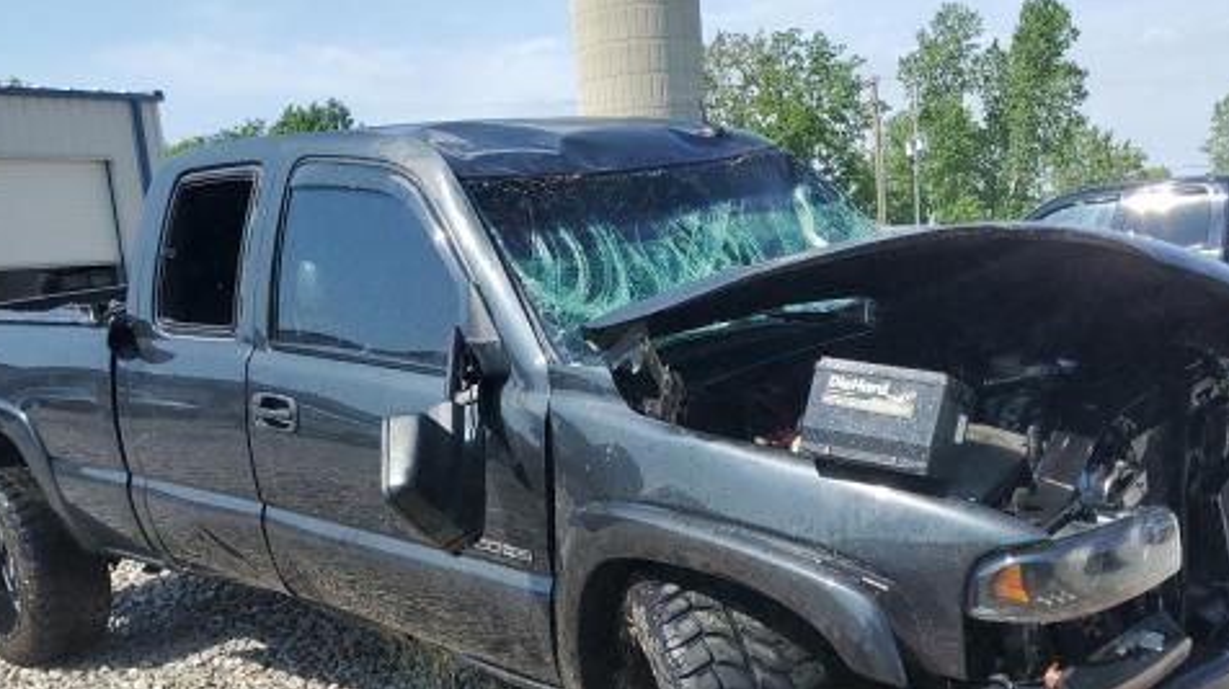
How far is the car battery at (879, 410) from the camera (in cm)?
243.6
